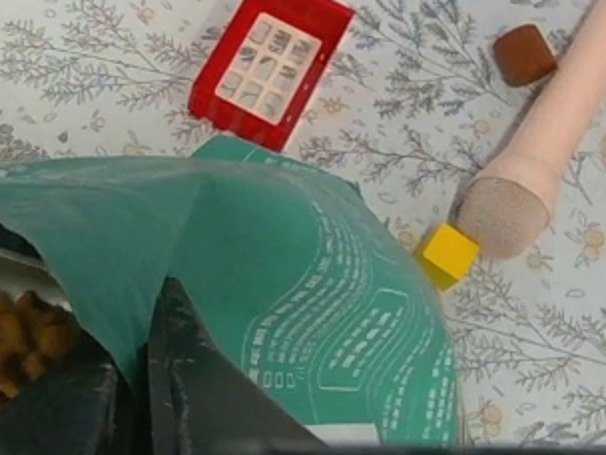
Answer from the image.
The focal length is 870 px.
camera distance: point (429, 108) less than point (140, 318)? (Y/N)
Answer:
N.
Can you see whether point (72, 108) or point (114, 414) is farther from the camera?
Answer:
Point (72, 108).
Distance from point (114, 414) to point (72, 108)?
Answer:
448 mm.
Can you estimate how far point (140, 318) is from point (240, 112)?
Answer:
394 mm.
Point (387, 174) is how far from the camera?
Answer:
544 mm.
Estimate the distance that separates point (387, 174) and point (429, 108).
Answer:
55 mm.
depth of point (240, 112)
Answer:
504 mm.
